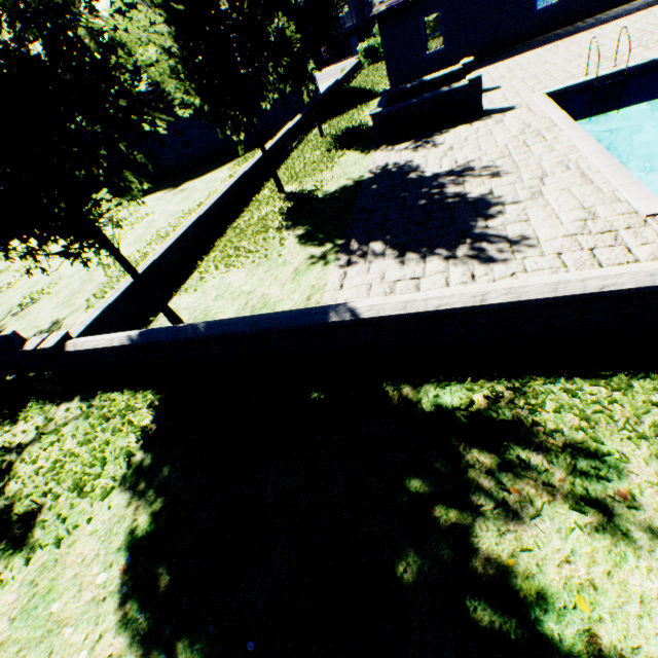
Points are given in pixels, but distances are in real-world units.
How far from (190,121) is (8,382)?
2104 cm

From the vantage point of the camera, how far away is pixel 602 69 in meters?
9.89

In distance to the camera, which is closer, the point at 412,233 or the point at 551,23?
the point at 412,233

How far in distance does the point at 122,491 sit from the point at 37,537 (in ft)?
4.06

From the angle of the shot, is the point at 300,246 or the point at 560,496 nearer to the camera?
the point at 560,496

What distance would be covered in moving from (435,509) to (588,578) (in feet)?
3.68

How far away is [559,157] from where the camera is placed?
22.7 feet

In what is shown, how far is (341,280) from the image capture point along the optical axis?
637cm

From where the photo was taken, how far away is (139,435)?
5.08 metres

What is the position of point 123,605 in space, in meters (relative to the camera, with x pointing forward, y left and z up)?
(3.37, 2.10, -2.83)

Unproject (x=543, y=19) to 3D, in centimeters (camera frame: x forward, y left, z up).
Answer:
(1562, -1018, 1471)

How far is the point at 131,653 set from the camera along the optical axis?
3.04m

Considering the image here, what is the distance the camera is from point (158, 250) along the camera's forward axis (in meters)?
9.03

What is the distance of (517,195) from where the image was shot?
6.42 m

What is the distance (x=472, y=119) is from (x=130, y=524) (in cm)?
1328

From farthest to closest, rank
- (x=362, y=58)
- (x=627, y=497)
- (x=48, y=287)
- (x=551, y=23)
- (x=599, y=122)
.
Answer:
(x=362, y=58), (x=551, y=23), (x=48, y=287), (x=599, y=122), (x=627, y=497)

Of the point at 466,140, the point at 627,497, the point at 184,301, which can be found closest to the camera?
the point at 627,497

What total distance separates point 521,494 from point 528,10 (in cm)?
2216

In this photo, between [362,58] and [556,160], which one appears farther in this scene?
[362,58]

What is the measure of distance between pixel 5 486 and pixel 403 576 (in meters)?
6.43

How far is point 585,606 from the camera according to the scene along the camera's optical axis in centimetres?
230

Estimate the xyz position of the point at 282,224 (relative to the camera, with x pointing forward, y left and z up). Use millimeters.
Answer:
(9523, 1354, 3021)

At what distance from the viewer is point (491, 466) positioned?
3.14 metres
